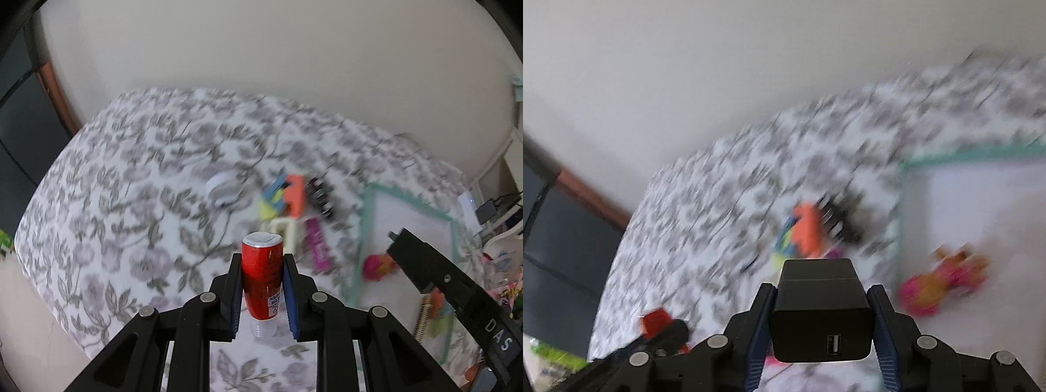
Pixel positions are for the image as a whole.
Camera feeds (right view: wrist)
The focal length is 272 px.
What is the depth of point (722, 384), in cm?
6.2
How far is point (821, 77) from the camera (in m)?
0.486
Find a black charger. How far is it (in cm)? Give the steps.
Pixel: (821, 312)
Opposite edges: (771, 311), (872, 309)
Apparent size = sqrt((872 - 771)^2 + (311 - 309)^2) = 101 px
Actual size: about 3.8 cm
Depth = focal length * actual size / apparent size = 272 * 3.8 / 101 = 10.2 cm
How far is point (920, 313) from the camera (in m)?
0.209
